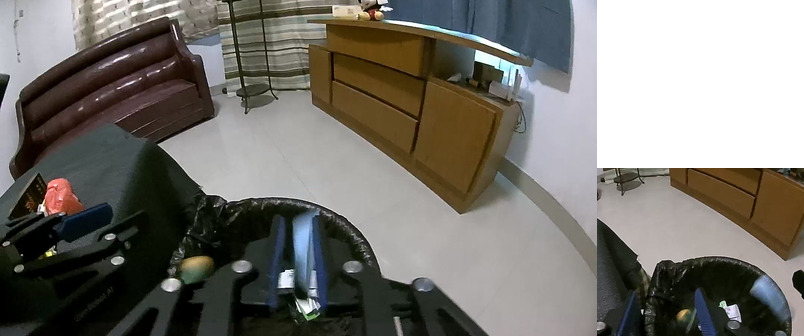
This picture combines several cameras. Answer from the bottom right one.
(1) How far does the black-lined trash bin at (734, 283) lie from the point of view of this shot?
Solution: 12.5 in
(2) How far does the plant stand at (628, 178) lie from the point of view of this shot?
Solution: 58.8 in
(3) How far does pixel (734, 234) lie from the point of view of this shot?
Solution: 44.2 in
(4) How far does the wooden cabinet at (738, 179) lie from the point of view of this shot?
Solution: 37.7 in
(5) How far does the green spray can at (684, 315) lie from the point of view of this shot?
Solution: 11.3 in
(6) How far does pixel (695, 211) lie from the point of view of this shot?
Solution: 50.6 in
